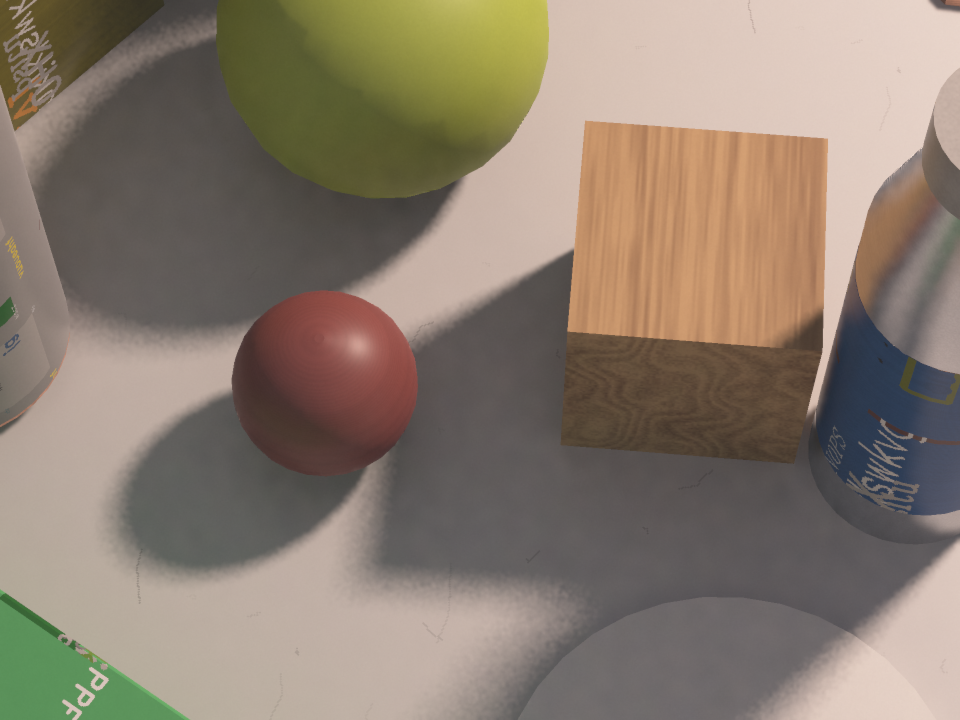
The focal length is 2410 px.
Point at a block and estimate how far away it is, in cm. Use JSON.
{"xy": [695, 291], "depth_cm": 49.2}
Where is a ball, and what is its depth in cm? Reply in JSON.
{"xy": [324, 383], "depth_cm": 49.8}
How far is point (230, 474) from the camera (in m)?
0.53
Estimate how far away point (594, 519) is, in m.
0.52
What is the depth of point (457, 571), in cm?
51.9
